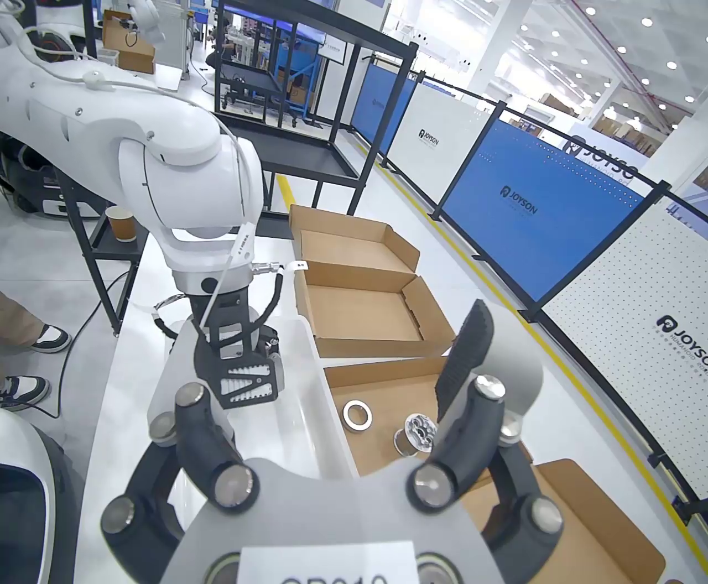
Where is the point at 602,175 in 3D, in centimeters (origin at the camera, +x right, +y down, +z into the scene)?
(102.9, -49.4, 104.6)

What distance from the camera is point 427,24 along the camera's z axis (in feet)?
10.57

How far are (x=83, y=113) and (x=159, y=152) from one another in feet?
0.22

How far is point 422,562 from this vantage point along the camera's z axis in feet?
0.16

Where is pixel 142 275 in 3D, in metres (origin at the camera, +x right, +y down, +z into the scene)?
(-0.380, -0.031, 0.457)

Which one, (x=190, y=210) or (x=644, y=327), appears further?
(x=644, y=327)

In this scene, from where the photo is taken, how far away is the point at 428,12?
10.289 ft

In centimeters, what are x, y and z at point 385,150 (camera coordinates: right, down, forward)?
(24.7, -117.7, 218.1)

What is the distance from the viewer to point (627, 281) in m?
0.94

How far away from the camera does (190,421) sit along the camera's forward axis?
6.8 cm

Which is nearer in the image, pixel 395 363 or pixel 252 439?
pixel 252 439

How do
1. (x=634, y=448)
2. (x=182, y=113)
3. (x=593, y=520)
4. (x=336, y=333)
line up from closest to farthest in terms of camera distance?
(x=182, y=113) < (x=593, y=520) < (x=336, y=333) < (x=634, y=448)

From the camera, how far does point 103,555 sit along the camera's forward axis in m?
0.23

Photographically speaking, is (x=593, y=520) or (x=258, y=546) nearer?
(x=258, y=546)

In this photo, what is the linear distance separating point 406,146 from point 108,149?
210.1 centimetres

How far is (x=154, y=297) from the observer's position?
440 millimetres

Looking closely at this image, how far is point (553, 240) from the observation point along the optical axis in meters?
1.21

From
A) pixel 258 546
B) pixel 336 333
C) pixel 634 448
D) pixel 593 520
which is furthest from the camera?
pixel 634 448

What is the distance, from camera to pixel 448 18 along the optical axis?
10.486ft

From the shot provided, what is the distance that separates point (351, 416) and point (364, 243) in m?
0.46

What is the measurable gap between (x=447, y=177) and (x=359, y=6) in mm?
2420

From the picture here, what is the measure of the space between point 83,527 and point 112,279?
1.12 metres

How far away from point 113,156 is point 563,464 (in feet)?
2.02
